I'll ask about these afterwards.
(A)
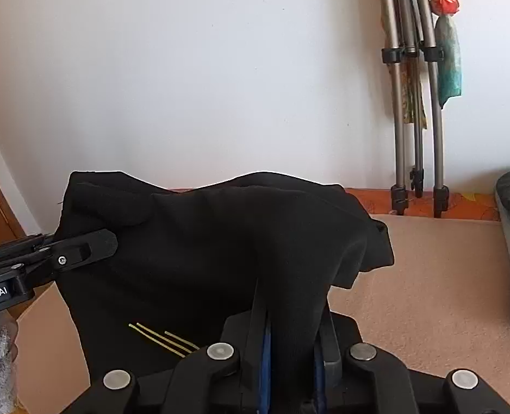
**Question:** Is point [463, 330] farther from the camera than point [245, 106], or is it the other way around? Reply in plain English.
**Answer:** Probably point [245, 106].

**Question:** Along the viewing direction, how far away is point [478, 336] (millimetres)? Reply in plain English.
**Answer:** 286 mm or so.

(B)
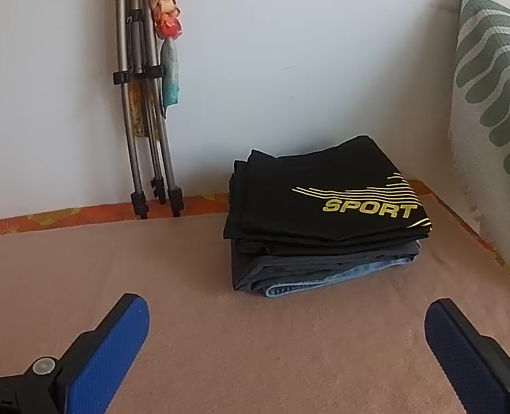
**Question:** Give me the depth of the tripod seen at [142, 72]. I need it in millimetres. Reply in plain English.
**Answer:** Estimated at 488 mm.

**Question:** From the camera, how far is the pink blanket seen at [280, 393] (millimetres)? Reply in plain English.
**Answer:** 291 mm.

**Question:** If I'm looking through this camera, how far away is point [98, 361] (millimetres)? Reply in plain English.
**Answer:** Close to 78 mm.

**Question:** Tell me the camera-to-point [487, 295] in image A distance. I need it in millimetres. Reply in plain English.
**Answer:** About 323 mm.

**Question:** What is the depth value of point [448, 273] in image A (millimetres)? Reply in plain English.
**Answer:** It's about 372 mm away.

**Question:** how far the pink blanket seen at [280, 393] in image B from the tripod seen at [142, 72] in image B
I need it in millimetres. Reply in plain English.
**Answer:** They're about 489 mm apart.

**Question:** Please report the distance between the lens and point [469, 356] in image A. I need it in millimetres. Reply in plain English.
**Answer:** It's about 272 mm away.

